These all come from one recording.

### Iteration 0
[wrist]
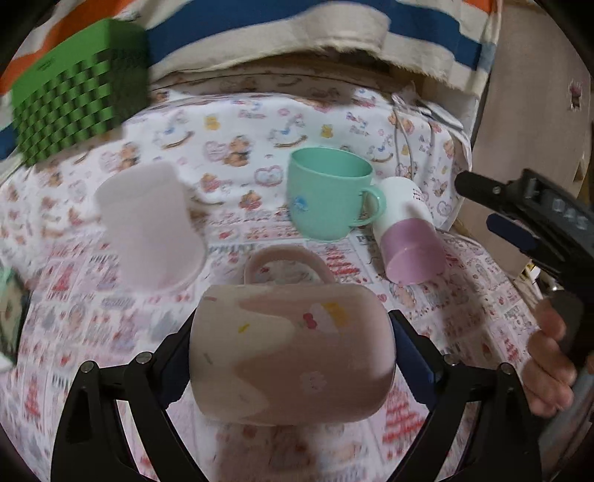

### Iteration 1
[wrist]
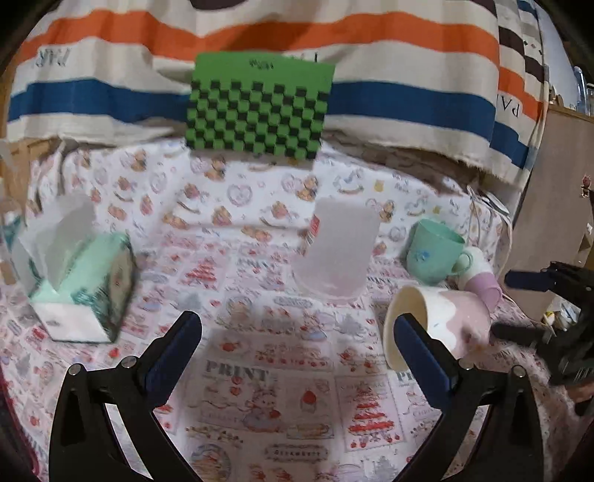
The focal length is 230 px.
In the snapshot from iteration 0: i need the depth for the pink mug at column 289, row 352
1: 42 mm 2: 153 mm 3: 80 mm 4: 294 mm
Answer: 3: 80 mm
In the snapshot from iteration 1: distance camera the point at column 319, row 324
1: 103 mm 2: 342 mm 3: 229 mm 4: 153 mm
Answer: 3: 229 mm
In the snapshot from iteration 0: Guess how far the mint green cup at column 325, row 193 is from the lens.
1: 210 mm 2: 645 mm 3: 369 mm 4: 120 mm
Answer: 1: 210 mm
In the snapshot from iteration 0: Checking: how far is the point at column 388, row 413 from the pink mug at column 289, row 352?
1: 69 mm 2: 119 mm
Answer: 2: 119 mm
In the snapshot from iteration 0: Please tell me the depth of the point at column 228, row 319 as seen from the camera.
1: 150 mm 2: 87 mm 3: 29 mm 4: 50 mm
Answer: 2: 87 mm
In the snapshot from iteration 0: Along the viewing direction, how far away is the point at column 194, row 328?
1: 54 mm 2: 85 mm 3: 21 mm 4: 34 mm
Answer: 2: 85 mm
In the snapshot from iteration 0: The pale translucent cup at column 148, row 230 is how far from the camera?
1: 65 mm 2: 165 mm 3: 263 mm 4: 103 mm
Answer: 2: 165 mm
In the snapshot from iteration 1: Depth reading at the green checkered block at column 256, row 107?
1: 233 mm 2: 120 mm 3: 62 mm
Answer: 1: 233 mm
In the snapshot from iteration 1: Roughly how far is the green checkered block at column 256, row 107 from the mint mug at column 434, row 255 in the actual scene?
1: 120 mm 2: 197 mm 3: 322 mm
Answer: 3: 322 mm
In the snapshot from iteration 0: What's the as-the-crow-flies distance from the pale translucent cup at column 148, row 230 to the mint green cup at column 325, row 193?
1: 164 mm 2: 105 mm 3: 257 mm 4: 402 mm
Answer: 1: 164 mm
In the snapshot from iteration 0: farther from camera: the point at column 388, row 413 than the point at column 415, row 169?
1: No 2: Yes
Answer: 1: No
